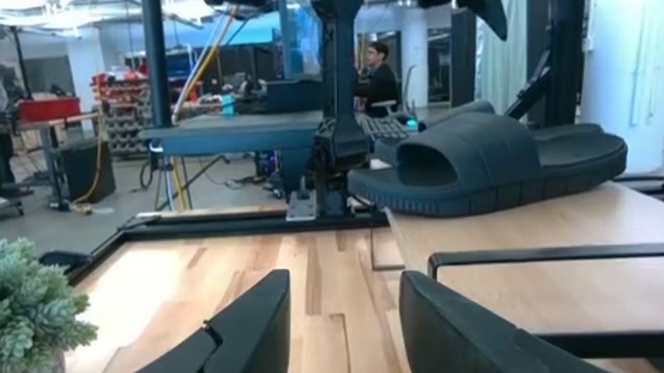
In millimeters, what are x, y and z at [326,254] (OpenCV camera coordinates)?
(-8, 90, 602)

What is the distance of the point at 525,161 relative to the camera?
1.280 feet

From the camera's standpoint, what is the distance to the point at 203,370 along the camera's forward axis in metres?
0.06

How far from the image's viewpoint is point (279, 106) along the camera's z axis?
1369mm

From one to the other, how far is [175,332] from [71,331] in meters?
0.10

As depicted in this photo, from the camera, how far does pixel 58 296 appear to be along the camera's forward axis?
35.8 centimetres

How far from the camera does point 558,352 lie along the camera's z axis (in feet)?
0.22

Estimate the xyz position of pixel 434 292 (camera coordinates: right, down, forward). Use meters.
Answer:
(0.020, 0.021, 0.091)

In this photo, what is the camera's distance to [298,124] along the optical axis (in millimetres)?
1128

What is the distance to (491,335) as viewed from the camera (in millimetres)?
72

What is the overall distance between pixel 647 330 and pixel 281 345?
0.603 feet

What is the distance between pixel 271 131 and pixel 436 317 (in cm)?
103.8

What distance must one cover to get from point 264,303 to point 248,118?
3.950ft

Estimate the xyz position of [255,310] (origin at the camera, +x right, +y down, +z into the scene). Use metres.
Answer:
(-0.014, 0.022, 0.080)

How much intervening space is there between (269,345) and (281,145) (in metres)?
1.03

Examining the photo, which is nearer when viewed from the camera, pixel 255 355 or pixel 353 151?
pixel 255 355

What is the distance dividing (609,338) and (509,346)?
0.16 m

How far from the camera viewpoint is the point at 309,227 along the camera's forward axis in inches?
28.31

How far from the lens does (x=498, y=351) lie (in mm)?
67
